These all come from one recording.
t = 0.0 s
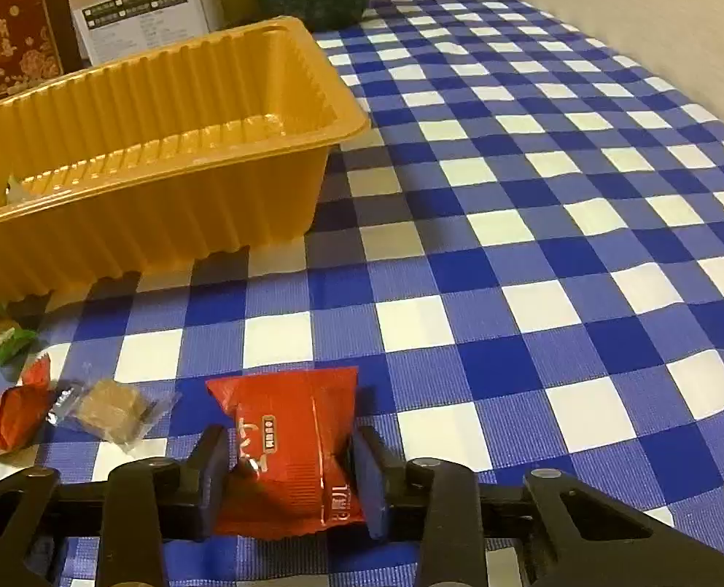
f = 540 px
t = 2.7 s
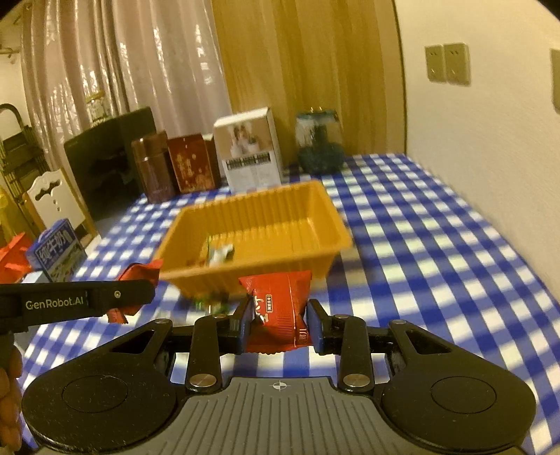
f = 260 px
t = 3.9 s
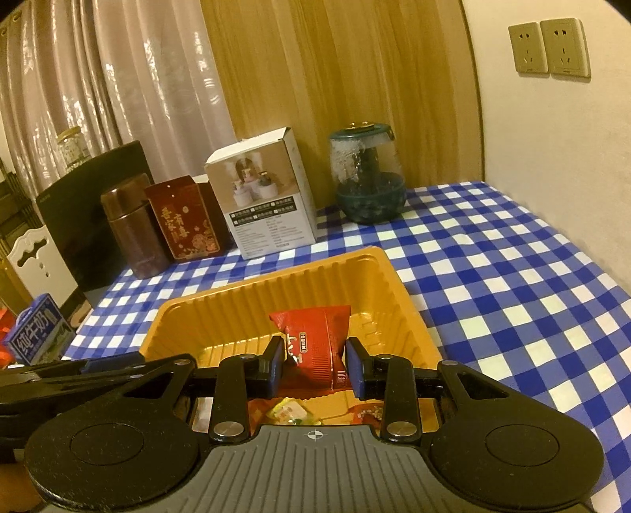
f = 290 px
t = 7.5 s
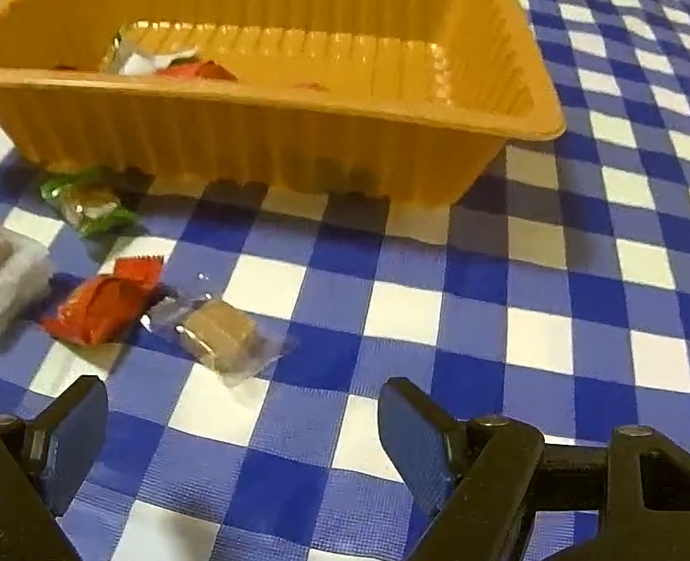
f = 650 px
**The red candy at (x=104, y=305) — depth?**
8.8 inches

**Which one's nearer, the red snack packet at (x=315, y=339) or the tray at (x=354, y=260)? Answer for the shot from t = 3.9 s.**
the red snack packet

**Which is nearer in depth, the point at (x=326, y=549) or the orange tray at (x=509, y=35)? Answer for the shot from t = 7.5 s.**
the point at (x=326, y=549)

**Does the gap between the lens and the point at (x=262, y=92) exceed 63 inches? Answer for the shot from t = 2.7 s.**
nope

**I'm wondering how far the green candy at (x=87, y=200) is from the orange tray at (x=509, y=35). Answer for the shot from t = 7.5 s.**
8.2 inches

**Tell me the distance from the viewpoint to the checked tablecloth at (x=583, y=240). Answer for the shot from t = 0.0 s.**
10.0 inches

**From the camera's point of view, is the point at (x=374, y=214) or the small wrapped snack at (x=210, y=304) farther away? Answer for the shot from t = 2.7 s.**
the point at (x=374, y=214)

